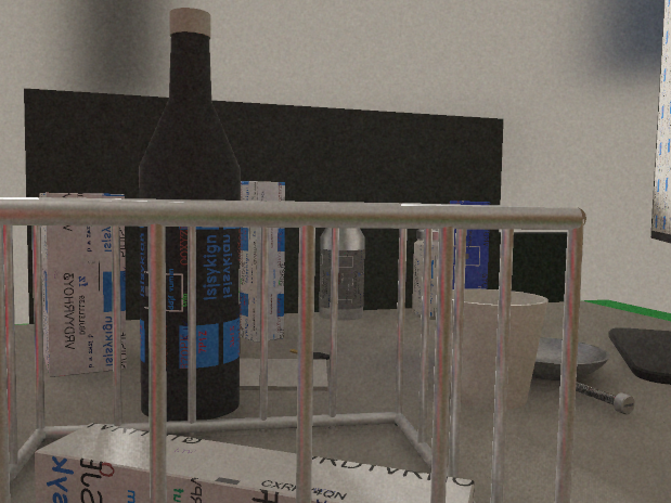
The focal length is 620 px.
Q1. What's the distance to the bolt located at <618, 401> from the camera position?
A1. 19.1 in

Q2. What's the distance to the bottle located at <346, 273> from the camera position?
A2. 33.0 in

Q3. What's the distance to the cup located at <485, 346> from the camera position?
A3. 18.9 in

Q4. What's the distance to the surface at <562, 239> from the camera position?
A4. 86.1 in

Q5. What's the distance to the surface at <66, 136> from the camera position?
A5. 40.3 in

